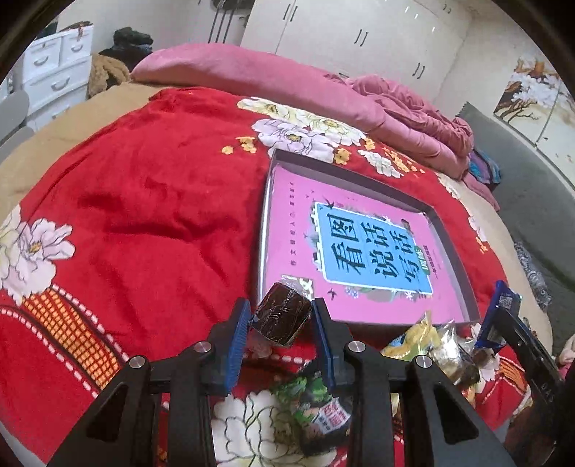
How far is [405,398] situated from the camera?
2.21 inches

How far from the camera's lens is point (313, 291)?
7.66 inches

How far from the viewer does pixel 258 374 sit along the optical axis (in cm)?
13.2

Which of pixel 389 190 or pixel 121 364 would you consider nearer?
pixel 121 364

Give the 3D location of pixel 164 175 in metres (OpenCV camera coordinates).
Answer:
(-0.139, -0.067, 0.221)

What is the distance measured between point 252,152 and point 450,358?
349 millimetres

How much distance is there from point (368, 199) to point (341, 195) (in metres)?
0.051

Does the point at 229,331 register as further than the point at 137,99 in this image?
No

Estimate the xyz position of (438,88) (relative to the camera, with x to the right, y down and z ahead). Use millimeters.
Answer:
(1909, -1879, 1914)

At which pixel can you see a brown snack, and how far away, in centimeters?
(281, 317), 10.3 centimeters

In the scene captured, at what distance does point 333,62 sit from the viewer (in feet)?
6.266

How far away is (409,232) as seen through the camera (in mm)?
315

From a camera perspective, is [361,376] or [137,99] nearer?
[361,376]

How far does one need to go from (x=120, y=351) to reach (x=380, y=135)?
0.756m

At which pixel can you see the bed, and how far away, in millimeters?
[141, 201], 190 millimeters

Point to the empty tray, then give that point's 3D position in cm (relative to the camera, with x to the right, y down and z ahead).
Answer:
(442, 244), at (26.1, 1.5, 31.1)

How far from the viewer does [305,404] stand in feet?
0.372

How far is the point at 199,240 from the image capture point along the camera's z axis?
0.198 meters

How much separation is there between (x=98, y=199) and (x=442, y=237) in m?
0.486

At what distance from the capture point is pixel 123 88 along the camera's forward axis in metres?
0.419
